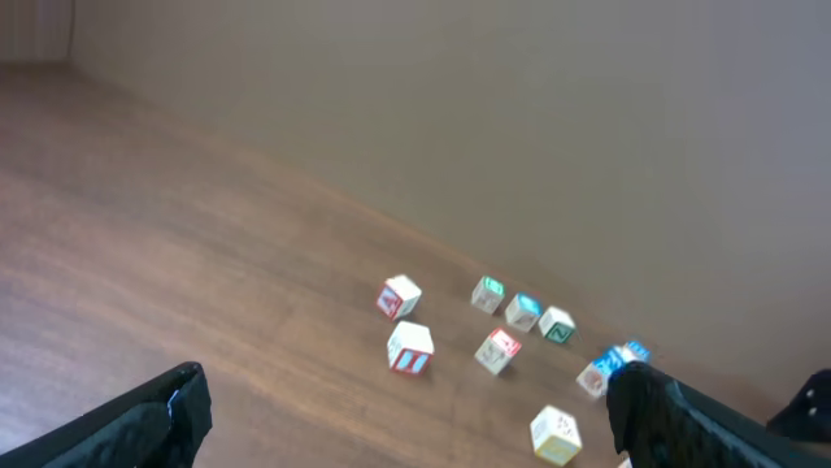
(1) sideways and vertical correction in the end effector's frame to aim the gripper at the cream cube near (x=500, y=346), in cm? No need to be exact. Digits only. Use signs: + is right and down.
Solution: 8, 21
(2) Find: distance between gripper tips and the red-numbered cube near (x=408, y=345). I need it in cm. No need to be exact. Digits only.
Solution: 27
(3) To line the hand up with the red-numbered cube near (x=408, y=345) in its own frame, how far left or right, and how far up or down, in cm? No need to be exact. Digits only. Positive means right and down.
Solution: -1, 17
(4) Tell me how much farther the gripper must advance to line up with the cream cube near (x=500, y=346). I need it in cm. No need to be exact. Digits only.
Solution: 26
